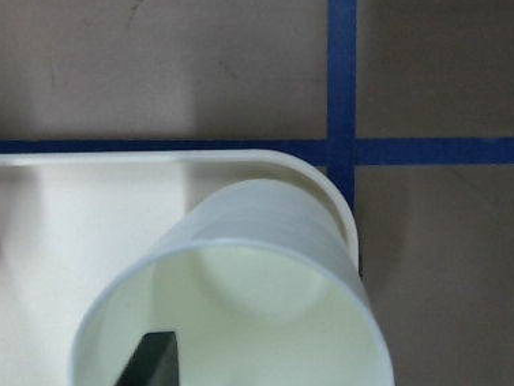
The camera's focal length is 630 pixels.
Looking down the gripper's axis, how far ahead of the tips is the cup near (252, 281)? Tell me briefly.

0.070 m or so.

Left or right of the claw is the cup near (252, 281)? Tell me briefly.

That's left.

